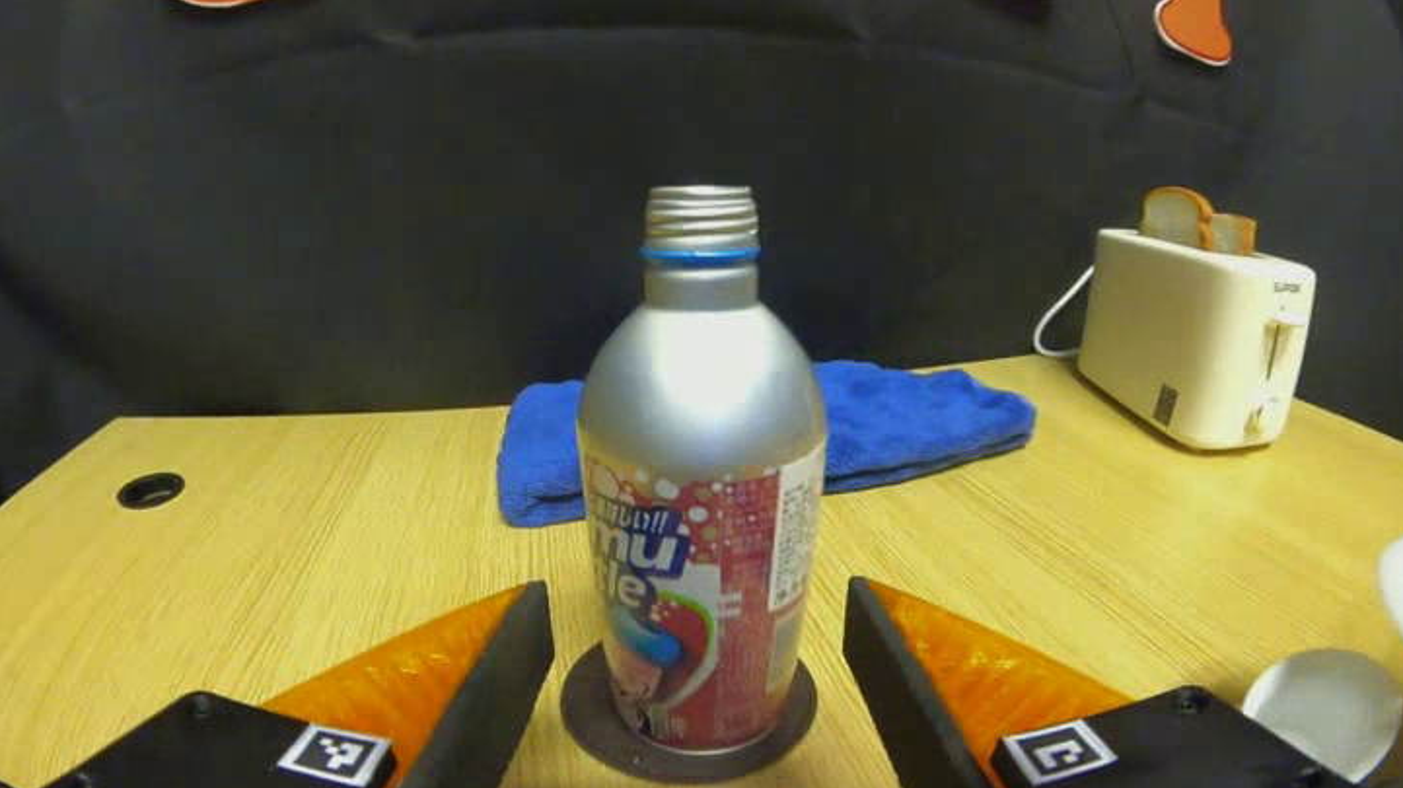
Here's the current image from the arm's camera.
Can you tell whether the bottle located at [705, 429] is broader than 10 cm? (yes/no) no
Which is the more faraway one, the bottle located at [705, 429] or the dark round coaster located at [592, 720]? the dark round coaster
